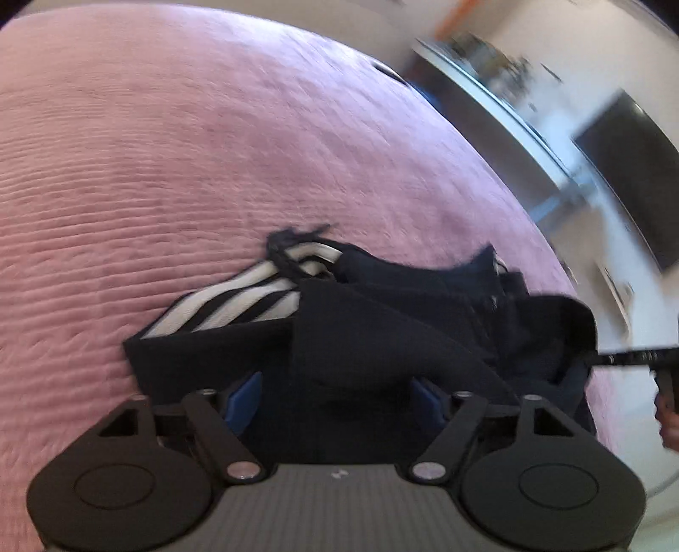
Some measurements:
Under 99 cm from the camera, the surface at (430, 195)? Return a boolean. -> true
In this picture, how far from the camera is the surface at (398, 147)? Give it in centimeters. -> The depth is 61.2 cm.
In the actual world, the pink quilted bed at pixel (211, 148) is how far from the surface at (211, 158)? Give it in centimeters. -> Roughly 2.1 cm.
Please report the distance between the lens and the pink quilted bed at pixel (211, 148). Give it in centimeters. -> It's roughly 34.3 cm from the lens.
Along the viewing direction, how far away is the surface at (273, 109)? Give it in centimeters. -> The surface at (273, 109) sits about 46.6 cm away.
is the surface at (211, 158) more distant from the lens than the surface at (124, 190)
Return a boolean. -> true
